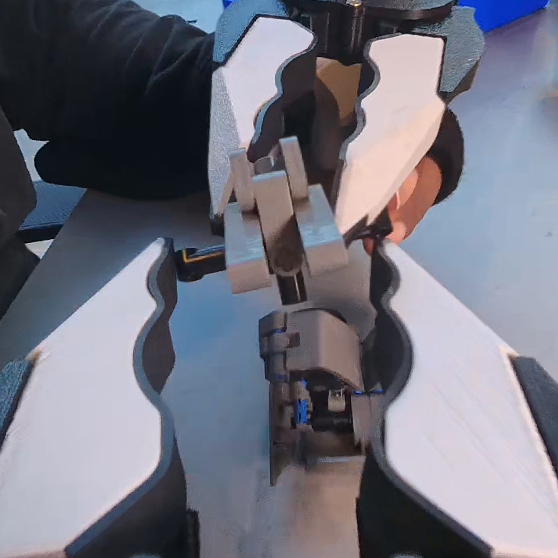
(1) The point at (169, 553) — depth? [centimeters] Return JSON.
Solution: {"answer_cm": 18.8}
(2) Distance from the point at (169, 553) to the point at (14, 28)? [centimeters] Return JSON.
Solution: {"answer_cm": 32.0}
(3) What's the camera's distance to the point at (488, 275)? [centimeters] Return JSON.
Solution: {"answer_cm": 27.3}
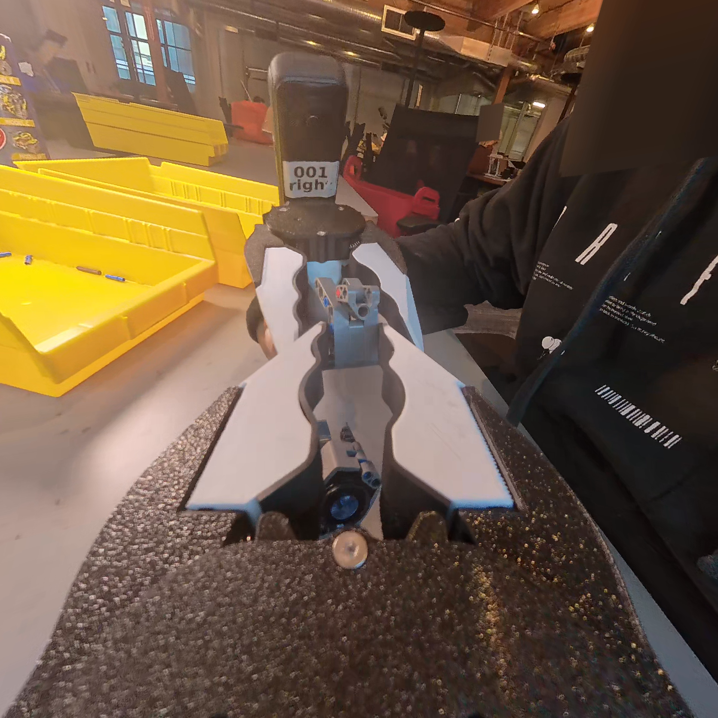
(4) The point at (322, 255) — depth? [centimeters] Return JSON.
Solution: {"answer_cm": 21.7}
(5) Distance from the point at (444, 320) to the point at (29, 657)? [centimeters] Return JSON.
Solution: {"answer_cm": 42.8}
(6) What's the camera's distance to the point at (500, 276)? [centimeters] Return JSON.
Solution: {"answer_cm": 40.2}
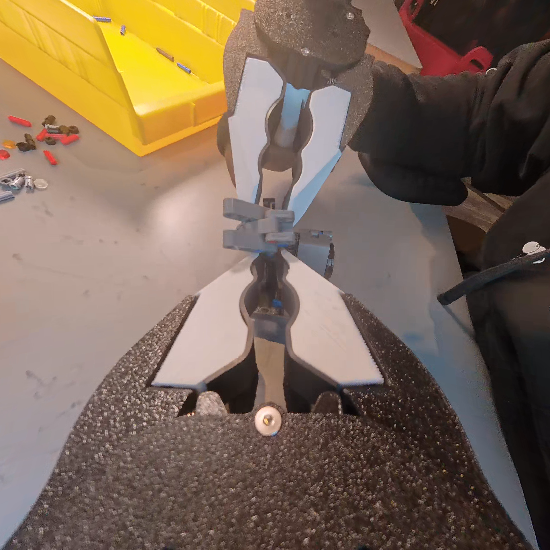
(7) The point at (543, 228) — depth? [centimeters] Return JSON.
Solution: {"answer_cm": 20.9}
(8) Distance from the point at (29, 296) to the point at (369, 162)? [centimeters] Return JSON.
Solution: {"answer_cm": 39.6}
(9) What's the camera's distance to the point at (478, 165)? [centimeters] Return JSON.
Solution: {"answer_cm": 29.9}
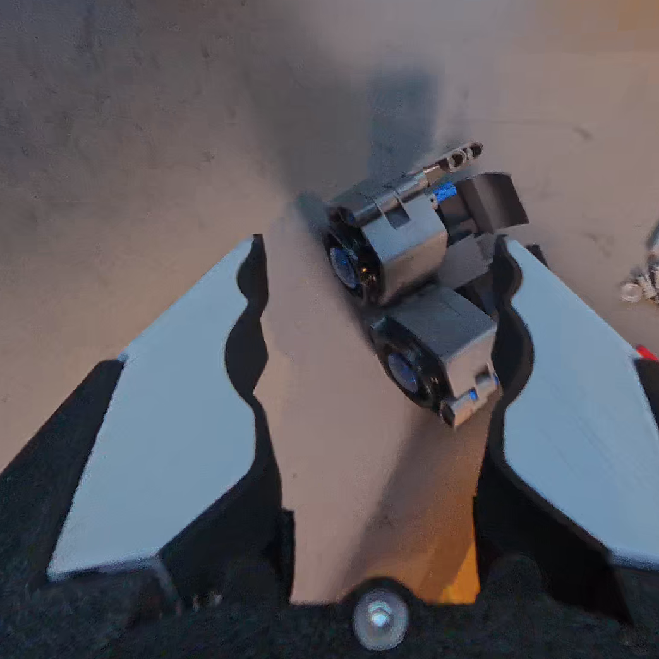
(10) The point at (134, 231) — depth? [centimeters] Return JSON.
Solution: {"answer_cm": 19.5}
(11) Distance from the point at (134, 231) to the point at (643, 552)? [centimeters] Return JSON.
Solution: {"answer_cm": 18.4}
(12) What's the camera's distance to the point at (71, 237)? [centimeters] Return JSON.
Solution: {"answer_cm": 19.4}
